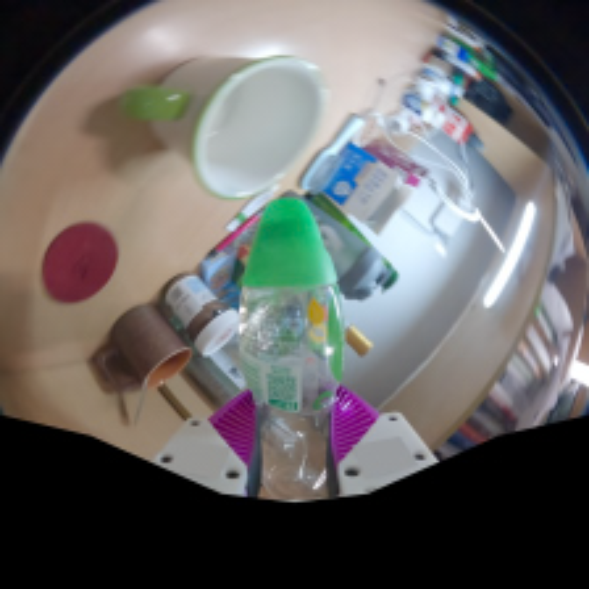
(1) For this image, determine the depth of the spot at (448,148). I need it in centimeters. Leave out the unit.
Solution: 48.8
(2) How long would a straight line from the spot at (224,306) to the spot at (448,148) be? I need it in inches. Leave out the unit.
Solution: 30.6
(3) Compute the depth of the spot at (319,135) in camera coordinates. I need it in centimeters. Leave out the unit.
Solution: 29.8
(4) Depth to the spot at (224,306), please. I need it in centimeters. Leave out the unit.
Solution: 31.0
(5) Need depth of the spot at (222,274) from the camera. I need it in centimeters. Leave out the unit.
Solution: 37.6
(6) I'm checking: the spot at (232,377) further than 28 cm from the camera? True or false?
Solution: True.
